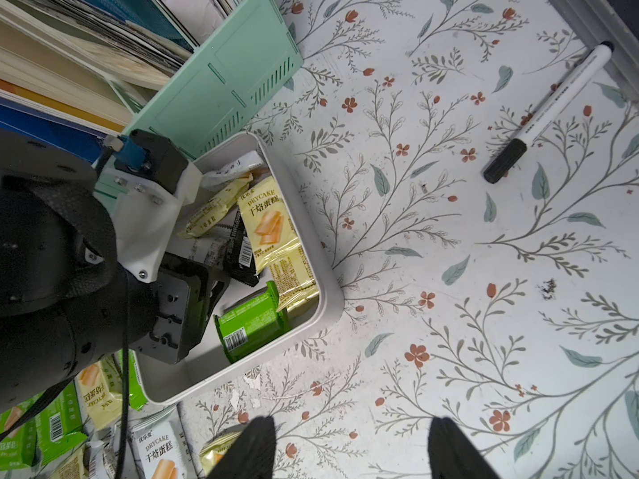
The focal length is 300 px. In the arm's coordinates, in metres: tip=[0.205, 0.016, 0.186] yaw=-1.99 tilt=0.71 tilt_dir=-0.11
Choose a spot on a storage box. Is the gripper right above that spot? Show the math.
Storage box: pixel (187, 375)
Spot straight below the gripper: (408, 367)
Offset right in the picture ~ -0.229 m
Offset up in the picture ~ -0.014 m
Picture right, in the arm's axes = (cos(yaw), sin(yaw)) = (cos(-1.99), sin(-1.99)) = (-0.407, -0.913)
Picture up, in the arm's axes = (-sin(yaw), cos(yaw)) = (0.913, -0.407)
Move = offset right * picture right + offset up * picture up = -0.229 * (-0.407, -0.913) + (-0.014) * (0.913, -0.407) = (0.080, 0.215) m
Goal = tip + move = (0.205, 0.016) + (0.080, 0.215) = (0.285, 0.231) m
Distance to move = sqrt(0.080**2 + 0.215**2) = 0.229 m
Lined up (within 0.02 m)? 0.229 >= 0.02, so no
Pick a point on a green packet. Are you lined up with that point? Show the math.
Green packet: pixel (250, 325)
Spot straight below the gripper: (408, 367)
Offset right in the picture ~ -0.148 m
Offset up in the picture ~ 0.033 m
Picture right, in the arm's axes = (cos(yaw), sin(yaw)) = (cos(-1.99), sin(-1.99)) = (-0.407, -0.913)
Picture up, in the arm's axes = (-sin(yaw), cos(yaw)) = (0.913, -0.407)
Move = offset right * picture right + offset up * picture up = -0.148 * (-0.407, -0.913) + 0.033 * (0.913, -0.407) = (0.090, 0.122) m
Goal = tip + move = (0.205, 0.016) + (0.090, 0.122) = (0.295, 0.138) m
Distance to move = sqrt(0.090**2 + 0.122**2) = 0.152 m
Lined up (within 0.02 m)? 0.152 >= 0.02, so no
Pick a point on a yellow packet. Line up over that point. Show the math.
Yellow packet: pixel (217, 206)
Spot straight below the gripper: (408, 367)
Offset right in the picture ~ -0.183 m
Offset up in the picture ~ 0.144 m
Picture right, in the arm's axes = (cos(yaw), sin(yaw)) = (cos(-1.99), sin(-1.99)) = (-0.407, -0.913)
Picture up, in the arm's axes = (-sin(yaw), cos(yaw)) = (0.913, -0.407)
Move = offset right * picture right + offset up * picture up = -0.183 * (-0.407, -0.913) + 0.144 * (0.913, -0.407) = (0.206, 0.108) m
Goal = tip + move = (0.205, 0.016) + (0.206, 0.108) = (0.411, 0.124) m
Distance to move = sqrt(0.206**2 + 0.108**2) = 0.233 m
Lined up already (within 0.02 m)? 0.233 >= 0.02, so no
